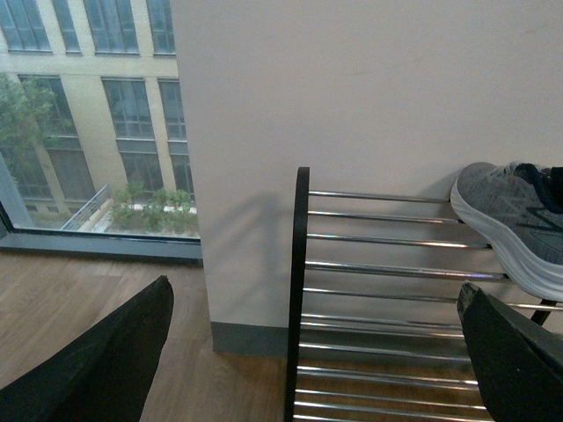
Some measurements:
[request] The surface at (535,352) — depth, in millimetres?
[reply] ~71 mm
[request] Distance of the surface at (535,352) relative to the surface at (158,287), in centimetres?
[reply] ~8.7 cm
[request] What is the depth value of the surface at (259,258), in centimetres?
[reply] ~68.6 cm
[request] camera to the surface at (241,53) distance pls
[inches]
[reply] ~19.2 in
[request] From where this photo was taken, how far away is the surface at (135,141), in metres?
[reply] ~1.039 m
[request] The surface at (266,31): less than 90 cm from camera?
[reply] Yes
